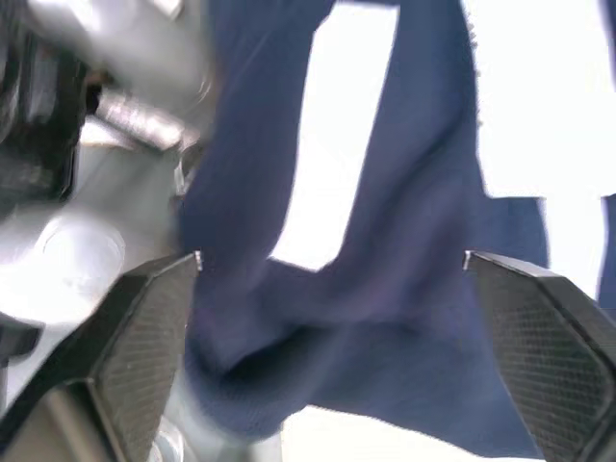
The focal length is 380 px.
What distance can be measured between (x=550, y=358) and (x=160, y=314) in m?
0.077

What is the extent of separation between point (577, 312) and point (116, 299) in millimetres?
85

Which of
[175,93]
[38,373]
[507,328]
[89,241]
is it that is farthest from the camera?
[175,93]

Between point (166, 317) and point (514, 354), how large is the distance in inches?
2.97

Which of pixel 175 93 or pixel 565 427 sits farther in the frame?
pixel 175 93

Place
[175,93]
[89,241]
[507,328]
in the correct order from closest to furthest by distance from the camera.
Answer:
[507,328], [89,241], [175,93]

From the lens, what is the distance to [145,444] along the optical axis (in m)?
0.070

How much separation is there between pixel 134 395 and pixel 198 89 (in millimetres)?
531

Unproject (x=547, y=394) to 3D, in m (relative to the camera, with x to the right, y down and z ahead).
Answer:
(0.047, 0.032, 0.073)

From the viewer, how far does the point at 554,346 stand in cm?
6.9

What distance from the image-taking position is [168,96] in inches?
19.67

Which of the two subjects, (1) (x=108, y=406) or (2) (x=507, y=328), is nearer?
(1) (x=108, y=406)

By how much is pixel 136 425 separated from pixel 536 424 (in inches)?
3.07

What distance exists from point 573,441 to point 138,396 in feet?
0.253

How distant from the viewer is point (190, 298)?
0.100 m

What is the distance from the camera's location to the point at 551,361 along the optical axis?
0.230 feet

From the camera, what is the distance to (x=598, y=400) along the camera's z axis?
61 mm

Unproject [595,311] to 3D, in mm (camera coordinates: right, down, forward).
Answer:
(55, 15, 70)

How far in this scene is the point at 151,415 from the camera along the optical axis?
71mm

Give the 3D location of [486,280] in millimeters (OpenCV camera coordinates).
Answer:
(47, 13, 96)

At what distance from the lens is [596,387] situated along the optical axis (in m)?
0.061

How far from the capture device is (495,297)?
0.091 metres

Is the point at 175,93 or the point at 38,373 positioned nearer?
the point at 38,373
